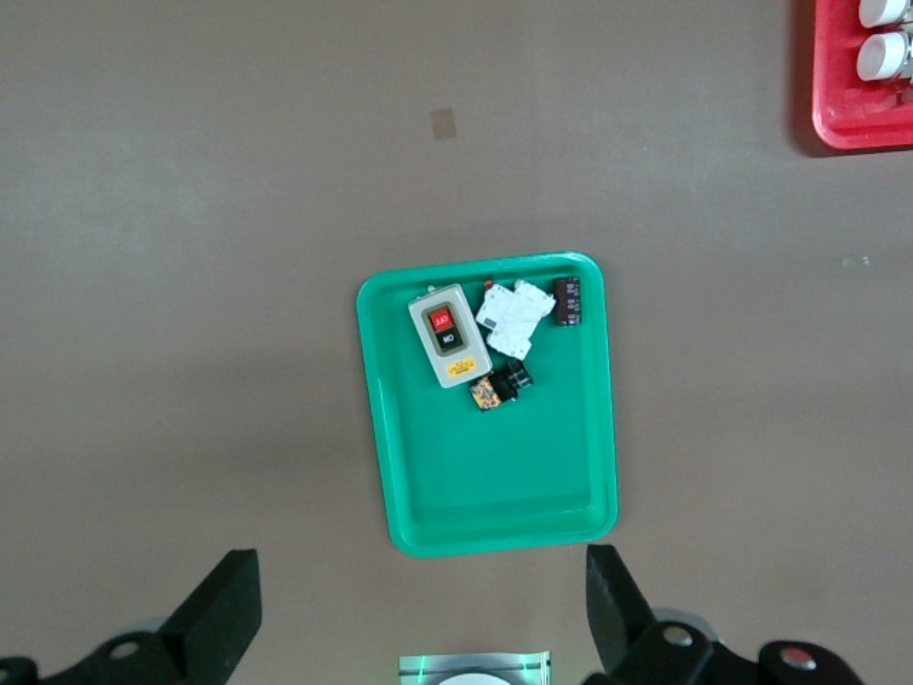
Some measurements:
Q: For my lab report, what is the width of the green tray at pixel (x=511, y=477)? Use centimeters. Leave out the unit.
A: 26.4
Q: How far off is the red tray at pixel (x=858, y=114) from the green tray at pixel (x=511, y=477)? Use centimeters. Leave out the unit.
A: 53.6
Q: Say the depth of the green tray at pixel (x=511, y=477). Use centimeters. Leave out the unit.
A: 65.0
